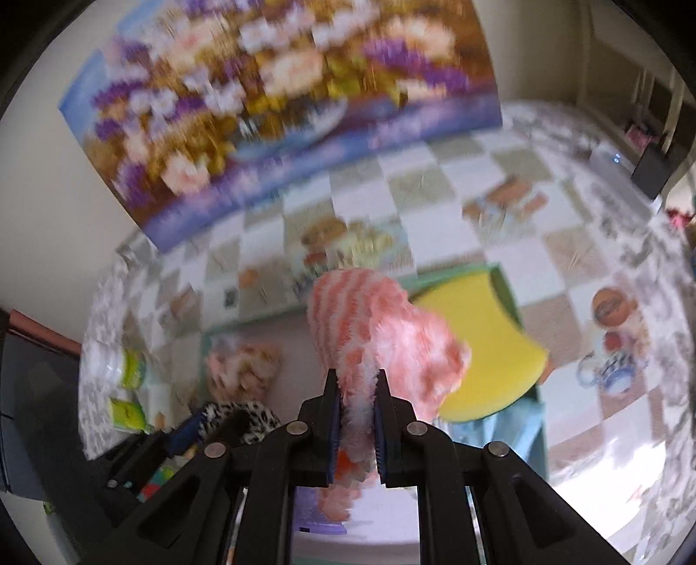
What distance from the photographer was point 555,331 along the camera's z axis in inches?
6.93

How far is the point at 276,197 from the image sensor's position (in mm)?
335

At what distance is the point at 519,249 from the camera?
20.9 centimetres

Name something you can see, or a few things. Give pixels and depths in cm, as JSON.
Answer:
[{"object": "yellow sponge", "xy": [483, 343], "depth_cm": 15.0}, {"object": "pink-and-white striped cloth", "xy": [379, 330], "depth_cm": 10.5}]

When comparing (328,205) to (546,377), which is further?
(328,205)

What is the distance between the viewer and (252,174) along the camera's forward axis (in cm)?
31.2

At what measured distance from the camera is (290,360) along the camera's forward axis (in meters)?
0.240

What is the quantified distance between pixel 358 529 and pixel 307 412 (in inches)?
6.71

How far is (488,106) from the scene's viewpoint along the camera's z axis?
9.43 inches

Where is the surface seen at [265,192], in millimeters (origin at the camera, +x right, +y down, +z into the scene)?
(-122, -160, 336)

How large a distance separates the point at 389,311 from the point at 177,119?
36.6cm

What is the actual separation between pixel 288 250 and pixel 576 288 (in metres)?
0.300

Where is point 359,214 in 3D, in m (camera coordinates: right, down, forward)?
(0.008, -0.098, 0.276)

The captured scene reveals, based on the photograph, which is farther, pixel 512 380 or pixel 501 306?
pixel 501 306

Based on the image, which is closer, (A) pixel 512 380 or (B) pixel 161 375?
(A) pixel 512 380

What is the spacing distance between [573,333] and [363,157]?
308 mm

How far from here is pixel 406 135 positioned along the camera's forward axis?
0.926 feet

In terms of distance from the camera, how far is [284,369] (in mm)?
239
